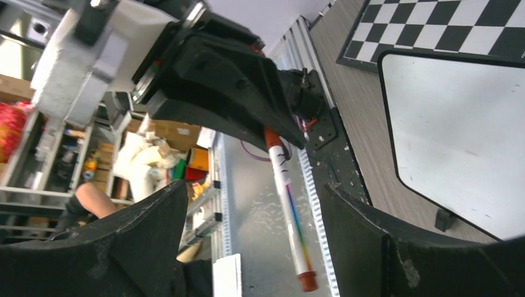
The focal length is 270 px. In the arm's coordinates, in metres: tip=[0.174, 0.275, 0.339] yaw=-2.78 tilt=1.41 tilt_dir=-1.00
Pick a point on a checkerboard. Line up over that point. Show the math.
Checkerboard: pixel (476, 27)
Where the gripper would land: (292, 193)
Offset right in the image ≈ 0.093 m
Offset up in the image ≈ 0.252 m
Image right, in the arm's axes = (cos(yaw), sin(yaw)) = (cos(-2.78), sin(-2.78)) = (-0.935, -0.354)
Image up, in the arm's axes = (-sin(yaw), cos(yaw)) = (0.354, -0.935)
Move = offset right × image right + offset up × image up = 0.093 × (-0.935, -0.354) + 0.252 × (0.354, -0.935) = (0.002, -0.269) m
Target = tip + move = (0.174, 0.275) + (0.002, -0.269) = (0.176, 0.006) m
Length of the move = √(0.002² + (-0.269)²) = 0.269 m
Lined up to begin with (within 0.02 m)? 0.269 ≥ 0.02, so no
